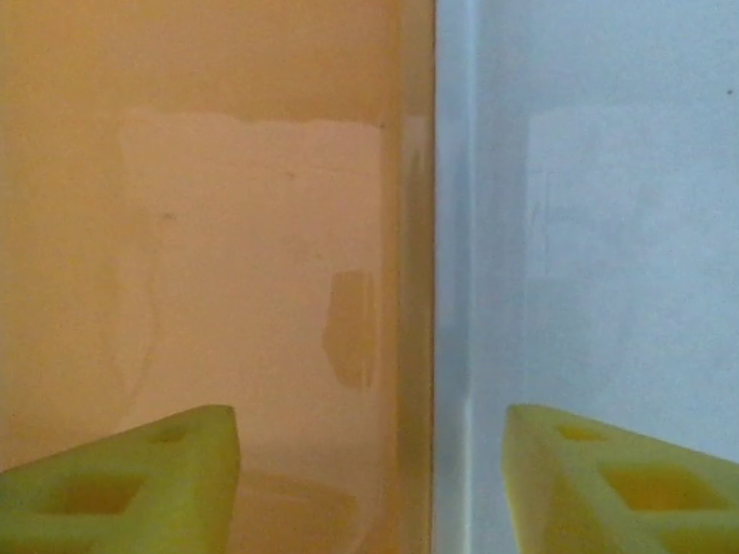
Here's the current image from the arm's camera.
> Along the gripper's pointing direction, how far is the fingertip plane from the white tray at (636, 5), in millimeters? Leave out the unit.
84
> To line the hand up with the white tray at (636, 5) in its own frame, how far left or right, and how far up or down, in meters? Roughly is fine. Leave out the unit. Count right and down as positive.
0.07, -0.06
